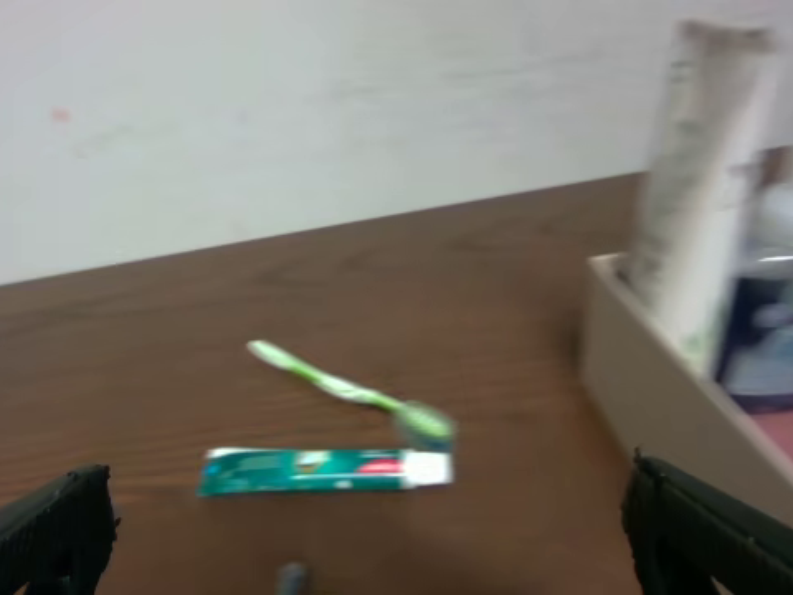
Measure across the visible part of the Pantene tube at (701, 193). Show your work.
True span ~ 4.6 cm
Opposite edges: (647, 182), (743, 203)
Span in pixels = sqrt((743 - 647)**2 + (203 - 182)**2) = 98 px
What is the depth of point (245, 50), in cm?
51.7
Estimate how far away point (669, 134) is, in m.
0.25
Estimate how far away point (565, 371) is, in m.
0.37
